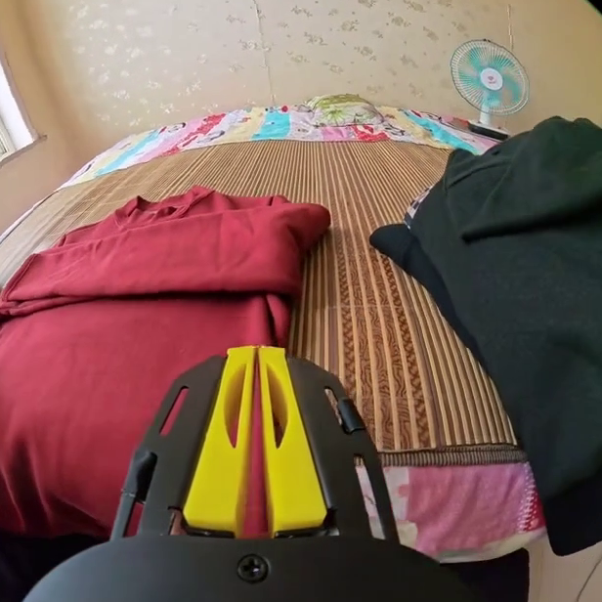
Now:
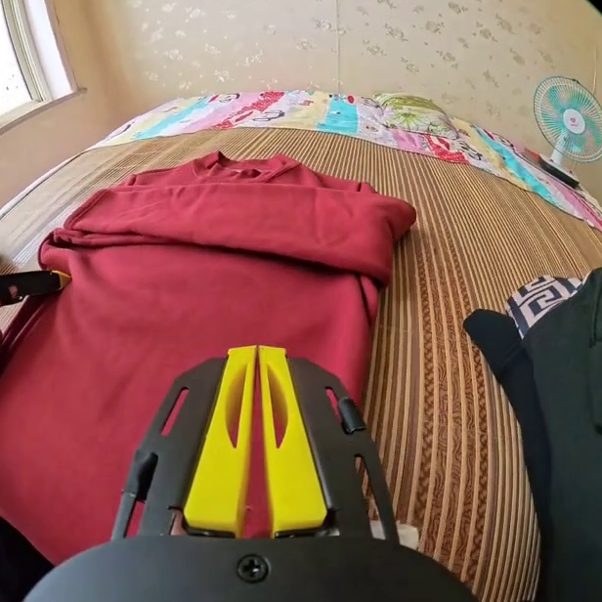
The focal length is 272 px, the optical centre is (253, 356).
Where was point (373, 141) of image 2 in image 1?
[302, 139]
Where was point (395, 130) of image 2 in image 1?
[324, 127]
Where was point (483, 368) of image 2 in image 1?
[392, 268]
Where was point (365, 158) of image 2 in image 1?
[292, 154]
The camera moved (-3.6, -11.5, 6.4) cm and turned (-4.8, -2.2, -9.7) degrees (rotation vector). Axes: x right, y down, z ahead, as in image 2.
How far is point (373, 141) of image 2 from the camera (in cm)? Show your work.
Match in image 1: (302, 139)
Lens distortion: too large to triangulate
Depth by eye: about 59.1 cm
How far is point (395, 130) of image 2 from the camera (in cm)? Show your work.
Match in image 1: (324, 127)
Lens distortion: too large to triangulate
Depth by eye: about 71.6 cm
